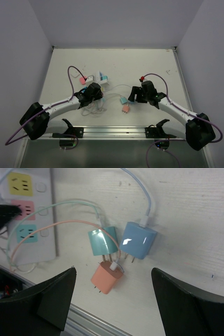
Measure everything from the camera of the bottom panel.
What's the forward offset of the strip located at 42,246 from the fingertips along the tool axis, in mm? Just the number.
104
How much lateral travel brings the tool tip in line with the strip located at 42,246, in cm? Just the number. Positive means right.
-14.4
